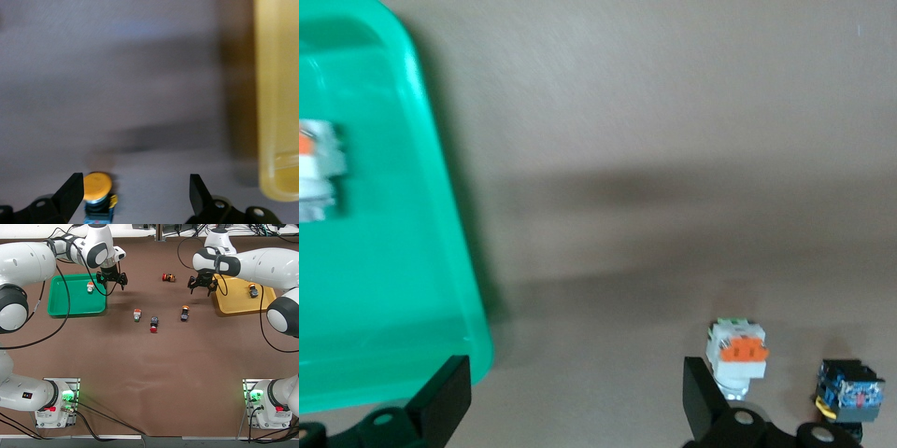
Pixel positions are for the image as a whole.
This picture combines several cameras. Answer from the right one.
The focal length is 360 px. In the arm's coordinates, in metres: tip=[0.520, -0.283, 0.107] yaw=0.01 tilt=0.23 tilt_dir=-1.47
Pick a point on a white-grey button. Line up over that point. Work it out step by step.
White-grey button: at (737, 353)
Going straight down, the gripper lands at: (583, 264)
Gap right in the image ≈ 0.111 m
Gap up in the image ≈ -0.062 m
Image right, in the arm's axes = (cos(yaw), sin(yaw)) = (cos(0.01), sin(0.01)) = (1.000, 0.010)
Image up, in the arm's axes = (-sin(yaw), cos(yaw)) = (-0.010, 1.000)
Move = gap right × image right + gap up × image up = 0.111 × (1.000, 0.010) + (-0.062) × (-0.010, 1.000) = (0.112, -0.061) m
Target = tip + move = (0.520, -0.283) + (0.112, -0.061) = (0.632, -0.344) m
Distance to move = √(0.112² + (-0.061)²) = 0.128 m
Lined up to begin with (within 0.02 m)? 0.128 ≥ 0.02, so no
